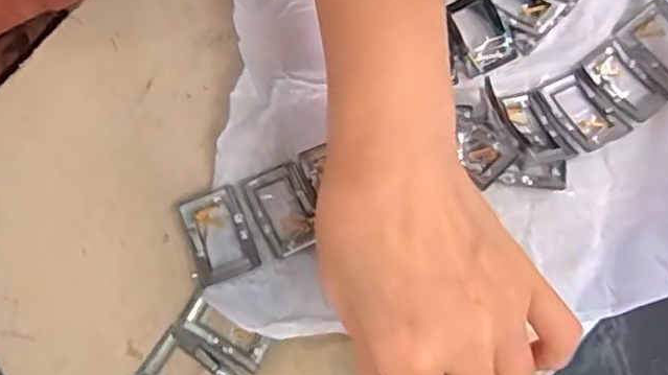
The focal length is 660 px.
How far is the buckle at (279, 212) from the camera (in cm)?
31.6
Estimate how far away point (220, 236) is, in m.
0.311
